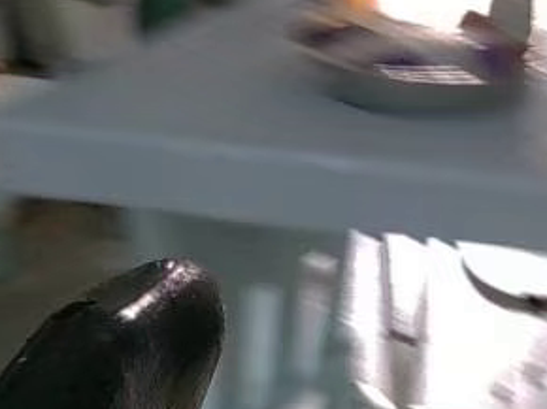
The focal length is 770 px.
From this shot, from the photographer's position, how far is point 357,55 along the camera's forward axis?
0.456 metres

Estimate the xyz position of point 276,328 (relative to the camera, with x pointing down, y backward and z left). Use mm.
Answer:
(145, -895, -5)

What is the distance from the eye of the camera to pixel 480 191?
13.81 inches

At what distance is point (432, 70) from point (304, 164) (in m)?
0.114

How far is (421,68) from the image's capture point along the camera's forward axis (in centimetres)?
44.4

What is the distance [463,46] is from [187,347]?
0.392 metres

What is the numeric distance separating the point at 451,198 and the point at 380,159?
0.042 m

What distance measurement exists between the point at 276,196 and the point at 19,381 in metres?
0.315

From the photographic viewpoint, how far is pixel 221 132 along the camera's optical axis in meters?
0.419

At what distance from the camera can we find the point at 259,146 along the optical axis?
0.398 m

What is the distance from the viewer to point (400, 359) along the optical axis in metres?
0.900

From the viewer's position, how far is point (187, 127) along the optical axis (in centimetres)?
43.0

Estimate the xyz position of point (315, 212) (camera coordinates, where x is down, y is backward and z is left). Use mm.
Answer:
(4, -381, -22)

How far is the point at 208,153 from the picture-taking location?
0.400 meters

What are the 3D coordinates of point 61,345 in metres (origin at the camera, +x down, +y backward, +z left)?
(0.014, -0.078, 0.020)

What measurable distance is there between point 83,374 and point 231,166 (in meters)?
0.323

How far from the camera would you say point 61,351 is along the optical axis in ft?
0.253
